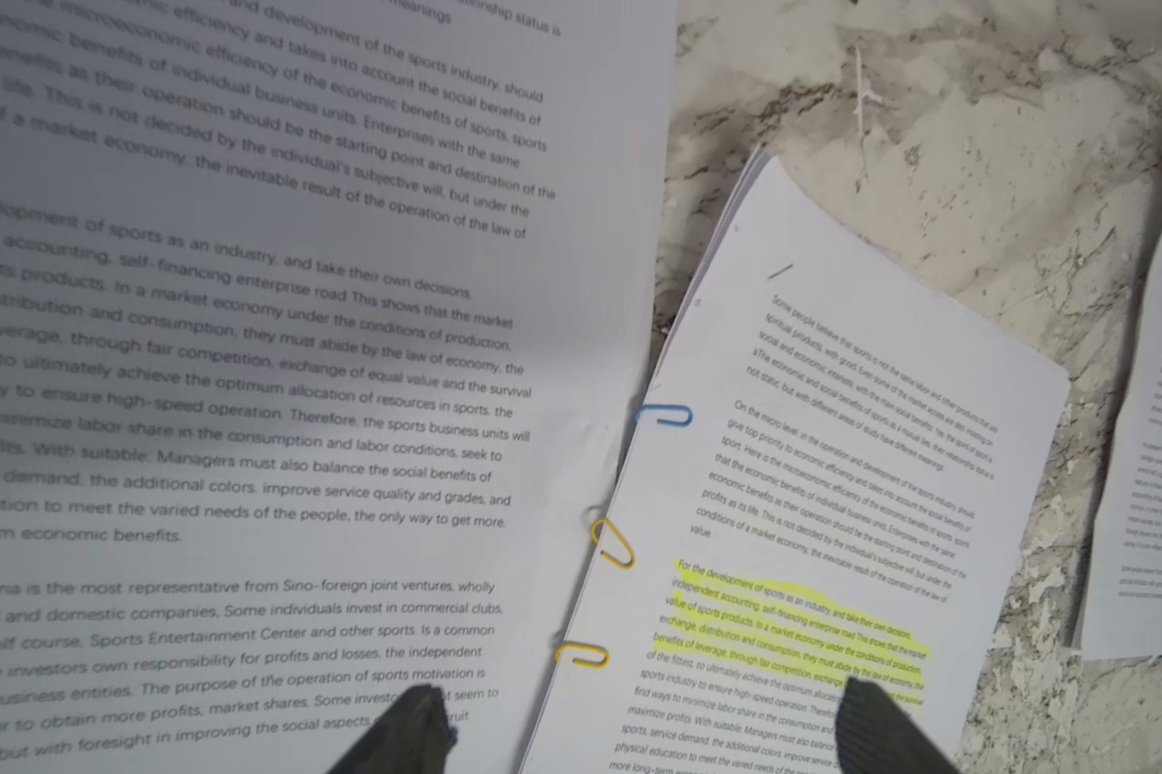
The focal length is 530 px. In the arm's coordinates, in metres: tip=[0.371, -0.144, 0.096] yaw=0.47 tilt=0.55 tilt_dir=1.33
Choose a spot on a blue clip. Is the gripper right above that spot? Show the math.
Blue clip: at (664, 414)
Spot straight below the gripper: (534, 557)
Error right in the picture ≈ 0.046 m
Error up in the picture ≈ 0.042 m
Picture right, in the arm's axes = (cos(yaw), sin(yaw)) = (cos(0.47), sin(0.47)) = (0.892, 0.453)
Picture up, in the arm's axes = (-sin(yaw), cos(yaw)) = (-0.453, 0.892)
Move = error right × picture right + error up × picture up = 0.046 × (0.892, 0.453) + 0.042 × (-0.453, 0.892) = (0.022, 0.058) m
Target = tip + move = (0.371, -0.144) + (0.022, 0.058) = (0.393, -0.086) m
Length of the move = √(0.022² + 0.058²) = 0.062 m
Lined up (within 0.02 m)? 0.062 ≥ 0.02, so no
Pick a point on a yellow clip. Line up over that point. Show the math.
Yellow clip: at (613, 541)
Spot straight below the gripper: (534, 557)
Error right in the picture ≈ 0.026 m
Error up in the picture ≈ 0.001 m
Picture right, in the arm's axes = (cos(yaw), sin(yaw)) = (cos(0.47), sin(0.47)) = (0.892, 0.453)
Picture up, in the arm's axes = (-sin(yaw), cos(yaw)) = (-0.453, 0.892)
Move = error right × picture right + error up × picture up = 0.026 × (0.892, 0.453) + 0.001 × (-0.453, 0.892) = (0.023, 0.013) m
Target = tip + move = (0.371, -0.144) + (0.023, 0.013) = (0.394, -0.131) m
Length of the move = √(0.023² + 0.013²) = 0.026 m
Lined up to begin with (within 0.02 m)? 0.026 ≥ 0.02, so no
